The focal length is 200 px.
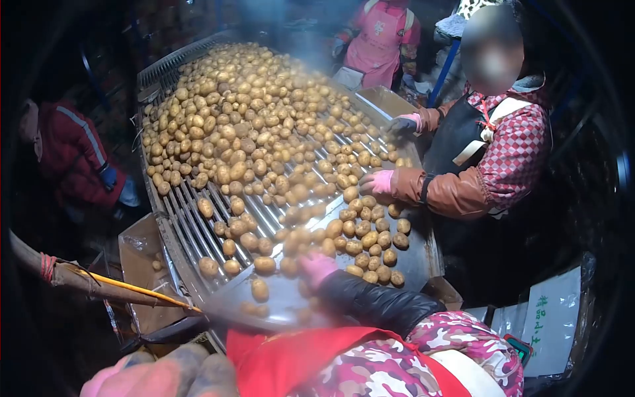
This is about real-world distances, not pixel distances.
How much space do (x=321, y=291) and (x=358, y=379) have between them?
366 millimetres

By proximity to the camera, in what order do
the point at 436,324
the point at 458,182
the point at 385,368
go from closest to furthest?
the point at 385,368
the point at 436,324
the point at 458,182

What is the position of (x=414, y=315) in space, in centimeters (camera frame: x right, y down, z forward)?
(16.2, 19.6, 28.7)

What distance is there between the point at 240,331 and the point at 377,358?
51.4cm

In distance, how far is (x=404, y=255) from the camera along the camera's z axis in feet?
2.095

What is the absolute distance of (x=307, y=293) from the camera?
54.4 centimetres

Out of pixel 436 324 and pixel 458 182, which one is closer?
pixel 436 324

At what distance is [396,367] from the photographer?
0.143m

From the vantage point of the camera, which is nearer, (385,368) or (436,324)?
(385,368)

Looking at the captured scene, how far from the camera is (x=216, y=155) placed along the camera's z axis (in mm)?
678

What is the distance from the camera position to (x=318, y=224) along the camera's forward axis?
62.3 centimetres

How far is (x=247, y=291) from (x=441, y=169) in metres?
0.710

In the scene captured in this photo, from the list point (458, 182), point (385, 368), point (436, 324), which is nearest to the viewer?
point (385, 368)

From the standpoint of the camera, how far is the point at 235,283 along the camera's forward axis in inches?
21.70

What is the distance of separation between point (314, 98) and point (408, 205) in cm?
63.0

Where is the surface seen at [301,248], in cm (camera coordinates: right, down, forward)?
(-5.8, 13.3, 58.6)

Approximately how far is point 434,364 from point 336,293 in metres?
0.338

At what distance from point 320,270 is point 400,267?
0.972ft

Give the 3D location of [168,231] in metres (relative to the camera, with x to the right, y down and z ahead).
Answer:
(-0.515, 0.096, 0.541)

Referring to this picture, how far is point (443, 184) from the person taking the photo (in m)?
0.449

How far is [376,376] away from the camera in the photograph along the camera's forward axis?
137 mm

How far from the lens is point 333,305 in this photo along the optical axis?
1.563ft
